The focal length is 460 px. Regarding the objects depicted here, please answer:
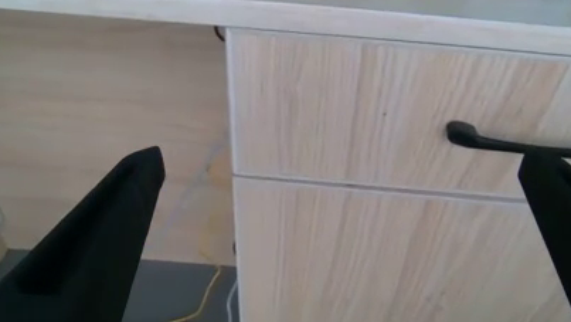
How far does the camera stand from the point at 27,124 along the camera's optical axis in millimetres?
1056

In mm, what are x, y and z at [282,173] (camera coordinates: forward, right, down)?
(372, -1, 10)

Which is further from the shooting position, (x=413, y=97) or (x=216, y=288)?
(x=216, y=288)

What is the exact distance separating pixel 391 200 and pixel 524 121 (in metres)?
0.12

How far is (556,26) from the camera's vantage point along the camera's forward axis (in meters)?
0.27

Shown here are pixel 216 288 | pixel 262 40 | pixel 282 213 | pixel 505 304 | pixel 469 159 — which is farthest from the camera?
pixel 216 288

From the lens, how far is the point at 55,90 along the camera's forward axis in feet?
3.23

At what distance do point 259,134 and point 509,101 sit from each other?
17.3 cm

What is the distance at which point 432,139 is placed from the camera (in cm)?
33.1

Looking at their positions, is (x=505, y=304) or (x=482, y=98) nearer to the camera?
(x=482, y=98)

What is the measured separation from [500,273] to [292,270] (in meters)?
0.20

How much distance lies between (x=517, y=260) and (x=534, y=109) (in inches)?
6.62

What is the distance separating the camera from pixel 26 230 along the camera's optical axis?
1.32 m

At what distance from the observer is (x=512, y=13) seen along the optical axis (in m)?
0.28

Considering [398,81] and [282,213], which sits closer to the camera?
[398,81]

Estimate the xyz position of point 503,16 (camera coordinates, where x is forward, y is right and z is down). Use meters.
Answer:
(0.273, 0.130, -0.086)

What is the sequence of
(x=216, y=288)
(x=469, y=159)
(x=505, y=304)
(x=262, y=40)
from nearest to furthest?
1. (x=262, y=40)
2. (x=469, y=159)
3. (x=505, y=304)
4. (x=216, y=288)

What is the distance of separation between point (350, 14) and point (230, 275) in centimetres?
108.8

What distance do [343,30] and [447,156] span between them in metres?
0.13

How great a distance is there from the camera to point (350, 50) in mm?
294

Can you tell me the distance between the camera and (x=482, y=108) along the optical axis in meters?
0.31

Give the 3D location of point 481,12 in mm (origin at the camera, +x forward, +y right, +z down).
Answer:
(276, 117, -89)

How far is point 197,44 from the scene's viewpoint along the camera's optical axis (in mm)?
881
